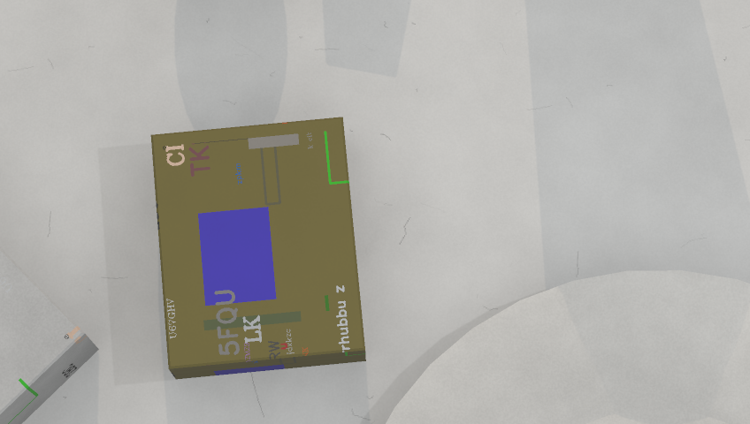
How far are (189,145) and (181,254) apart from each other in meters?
0.041

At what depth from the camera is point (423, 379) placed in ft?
2.503

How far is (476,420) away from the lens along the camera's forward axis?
76.5 cm

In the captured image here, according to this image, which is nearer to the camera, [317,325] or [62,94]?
[317,325]

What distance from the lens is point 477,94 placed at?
804 mm

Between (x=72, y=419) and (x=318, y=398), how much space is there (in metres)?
0.092

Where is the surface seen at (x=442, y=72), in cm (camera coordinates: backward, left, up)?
(-80.6, -2.6, 5.4)

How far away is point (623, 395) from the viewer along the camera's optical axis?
2.534 feet

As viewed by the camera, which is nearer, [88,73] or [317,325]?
[317,325]

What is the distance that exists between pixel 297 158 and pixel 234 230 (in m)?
0.035

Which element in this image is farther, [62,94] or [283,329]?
[62,94]

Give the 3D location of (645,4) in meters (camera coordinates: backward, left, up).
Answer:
(-0.812, -0.105, 0.081)

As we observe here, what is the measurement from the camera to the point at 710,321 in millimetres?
770

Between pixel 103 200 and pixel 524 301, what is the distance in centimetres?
16.5

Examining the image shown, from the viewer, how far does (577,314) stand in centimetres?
77.0

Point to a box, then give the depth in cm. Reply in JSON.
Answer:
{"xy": [257, 248], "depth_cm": 76.2}

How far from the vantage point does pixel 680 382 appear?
77.2 centimetres

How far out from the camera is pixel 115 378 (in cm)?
78.1
